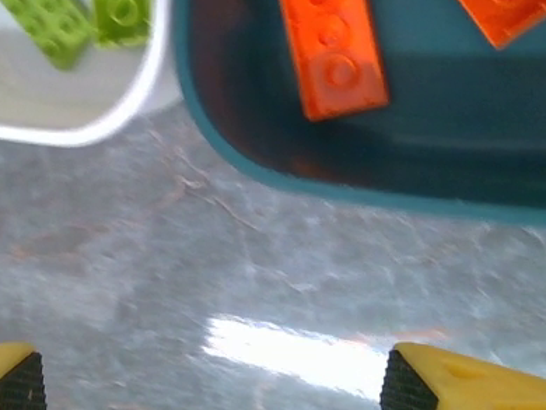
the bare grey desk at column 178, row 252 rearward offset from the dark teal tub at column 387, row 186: 10.4 centimeters
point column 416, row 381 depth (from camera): 8.5 centimeters
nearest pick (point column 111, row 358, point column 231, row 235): Point column 231, row 235
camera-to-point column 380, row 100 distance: 21.3 centimeters
